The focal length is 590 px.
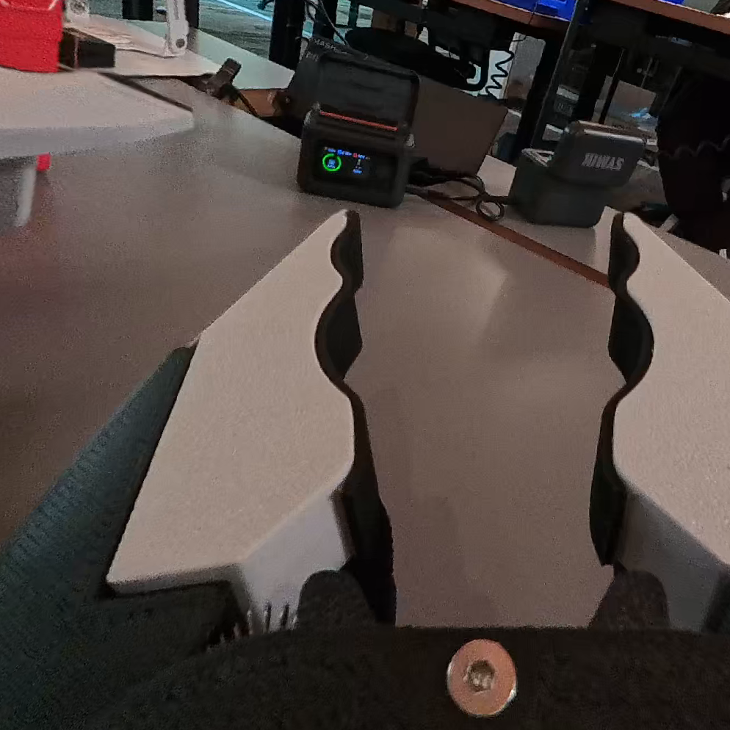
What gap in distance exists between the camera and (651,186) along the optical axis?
2.970 metres

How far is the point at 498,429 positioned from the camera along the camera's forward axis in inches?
9.96

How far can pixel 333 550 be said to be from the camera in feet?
0.257

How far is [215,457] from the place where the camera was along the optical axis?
8.3 centimetres

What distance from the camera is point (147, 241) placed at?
333mm

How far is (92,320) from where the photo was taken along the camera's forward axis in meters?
0.276

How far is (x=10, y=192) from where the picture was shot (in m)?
0.195

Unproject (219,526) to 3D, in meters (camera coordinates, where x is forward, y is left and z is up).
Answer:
(0.075, 0.015, -0.017)

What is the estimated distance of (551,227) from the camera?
1.489 ft

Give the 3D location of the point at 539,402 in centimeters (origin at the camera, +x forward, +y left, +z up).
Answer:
(27.1, -8.4, -1.6)

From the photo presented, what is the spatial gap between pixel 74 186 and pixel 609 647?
1.274 ft

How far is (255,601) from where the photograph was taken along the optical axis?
7.3cm

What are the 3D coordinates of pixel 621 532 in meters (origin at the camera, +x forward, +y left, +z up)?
(0.071, -0.032, -0.020)
